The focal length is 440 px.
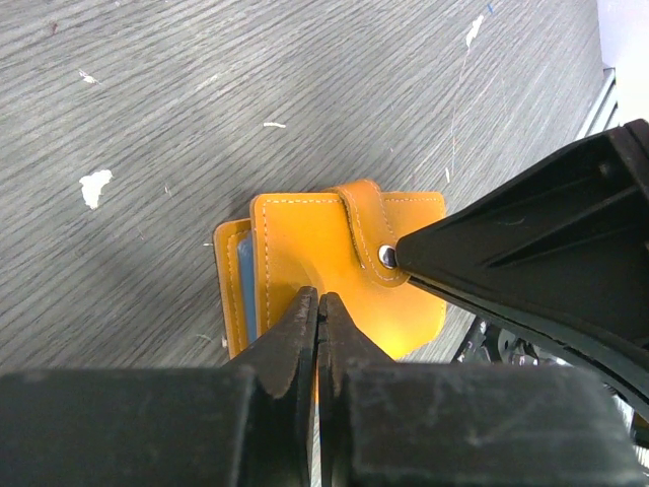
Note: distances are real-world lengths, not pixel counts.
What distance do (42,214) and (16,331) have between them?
2.8 centimetres

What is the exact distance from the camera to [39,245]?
104 millimetres

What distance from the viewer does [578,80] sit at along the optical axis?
0.411 m

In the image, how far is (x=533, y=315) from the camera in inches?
4.81

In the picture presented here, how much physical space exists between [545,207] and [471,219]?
2.4cm

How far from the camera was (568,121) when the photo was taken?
399 mm

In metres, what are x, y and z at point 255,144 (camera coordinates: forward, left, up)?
(0.148, 0.023, 0.033)

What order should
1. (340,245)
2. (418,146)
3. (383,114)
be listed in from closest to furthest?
(340,245) → (383,114) → (418,146)

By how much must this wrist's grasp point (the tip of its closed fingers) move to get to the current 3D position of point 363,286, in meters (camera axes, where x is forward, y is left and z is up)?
(0.016, -0.018, 0.003)

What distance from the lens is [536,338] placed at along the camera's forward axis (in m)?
0.135

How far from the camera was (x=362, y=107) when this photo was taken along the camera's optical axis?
0.188 meters

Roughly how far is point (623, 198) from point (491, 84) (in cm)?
18.3

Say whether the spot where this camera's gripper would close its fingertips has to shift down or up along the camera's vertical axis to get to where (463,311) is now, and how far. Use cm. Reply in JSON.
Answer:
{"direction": "down", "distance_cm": 2.3}

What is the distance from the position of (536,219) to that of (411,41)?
0.384 feet

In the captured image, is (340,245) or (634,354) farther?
(340,245)

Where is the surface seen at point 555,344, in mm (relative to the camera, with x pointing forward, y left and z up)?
(130, -69, -30)

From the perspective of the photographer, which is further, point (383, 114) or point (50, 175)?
point (383, 114)

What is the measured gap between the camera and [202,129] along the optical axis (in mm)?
134

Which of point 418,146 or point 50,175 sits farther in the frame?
point 418,146

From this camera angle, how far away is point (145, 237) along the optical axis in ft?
0.403

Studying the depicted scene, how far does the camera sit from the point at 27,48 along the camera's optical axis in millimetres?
100

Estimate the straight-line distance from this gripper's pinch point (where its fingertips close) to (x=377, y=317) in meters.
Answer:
0.033

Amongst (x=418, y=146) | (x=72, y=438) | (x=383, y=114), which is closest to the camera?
(x=72, y=438)

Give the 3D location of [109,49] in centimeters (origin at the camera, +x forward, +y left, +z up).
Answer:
(11.3, 5.6, 5.0)

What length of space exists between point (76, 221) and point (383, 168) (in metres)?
0.131

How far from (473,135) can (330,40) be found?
0.127 meters

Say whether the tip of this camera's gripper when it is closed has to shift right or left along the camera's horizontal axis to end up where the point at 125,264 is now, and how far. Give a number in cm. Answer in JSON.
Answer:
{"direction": "left", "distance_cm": 5.1}
